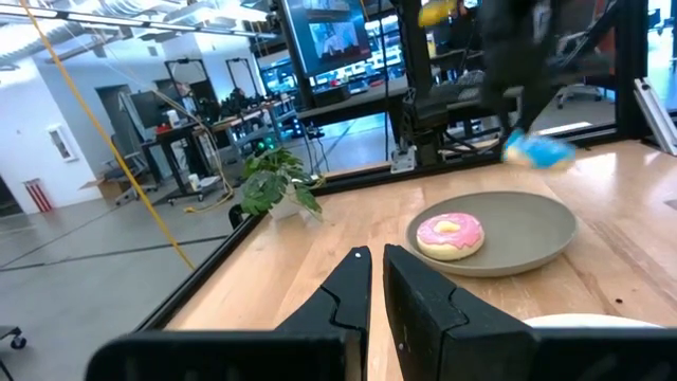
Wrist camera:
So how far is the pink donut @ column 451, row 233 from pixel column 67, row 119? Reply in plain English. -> I get 6.06 metres.
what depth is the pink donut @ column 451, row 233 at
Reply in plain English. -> 0.42 metres from the camera.
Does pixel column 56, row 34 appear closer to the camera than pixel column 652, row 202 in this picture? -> no
